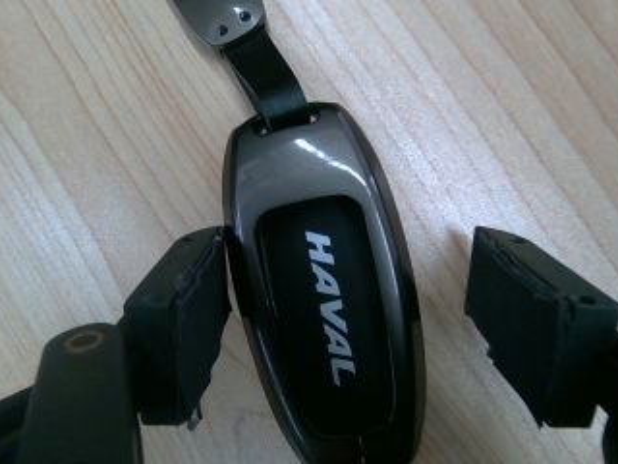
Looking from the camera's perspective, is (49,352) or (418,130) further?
(418,130)

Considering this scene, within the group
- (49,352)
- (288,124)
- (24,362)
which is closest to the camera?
(49,352)

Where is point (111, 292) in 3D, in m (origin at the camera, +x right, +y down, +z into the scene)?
(-0.055, 0.017, 0.116)

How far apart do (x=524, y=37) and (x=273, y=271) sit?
0.295ft

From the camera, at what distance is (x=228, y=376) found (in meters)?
0.11

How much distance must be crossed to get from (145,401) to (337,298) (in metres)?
0.04

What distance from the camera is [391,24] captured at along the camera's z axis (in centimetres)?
11.3

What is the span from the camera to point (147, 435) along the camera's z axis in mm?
113

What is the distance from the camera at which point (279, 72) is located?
3.99 inches

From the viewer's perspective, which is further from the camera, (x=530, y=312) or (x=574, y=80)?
(x=574, y=80)

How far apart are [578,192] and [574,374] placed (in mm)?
61

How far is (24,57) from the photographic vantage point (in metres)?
0.12

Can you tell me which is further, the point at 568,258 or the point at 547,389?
the point at 568,258

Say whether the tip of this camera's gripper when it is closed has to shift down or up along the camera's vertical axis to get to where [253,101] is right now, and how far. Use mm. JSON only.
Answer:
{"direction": "up", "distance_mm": 39}

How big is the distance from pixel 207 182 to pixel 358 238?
46mm

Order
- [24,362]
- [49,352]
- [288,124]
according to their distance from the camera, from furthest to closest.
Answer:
[24,362]
[288,124]
[49,352]

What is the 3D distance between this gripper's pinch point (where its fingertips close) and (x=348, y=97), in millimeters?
43

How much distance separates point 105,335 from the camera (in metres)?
0.06

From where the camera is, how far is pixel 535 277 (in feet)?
0.23

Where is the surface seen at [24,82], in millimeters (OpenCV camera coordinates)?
(-82, -43, 120)

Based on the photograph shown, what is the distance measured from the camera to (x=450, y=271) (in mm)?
110

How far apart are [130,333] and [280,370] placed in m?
0.04

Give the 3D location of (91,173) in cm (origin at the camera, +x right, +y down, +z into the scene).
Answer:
(-6.1, -1.6, 11.8)

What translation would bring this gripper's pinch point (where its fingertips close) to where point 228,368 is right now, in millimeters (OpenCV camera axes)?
(-31, 30, 1)

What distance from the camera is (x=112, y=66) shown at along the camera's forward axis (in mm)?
118

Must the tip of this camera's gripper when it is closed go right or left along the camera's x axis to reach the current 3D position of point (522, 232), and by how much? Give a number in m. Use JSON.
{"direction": "right", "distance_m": 0.046}

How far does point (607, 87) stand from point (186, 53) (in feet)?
0.37
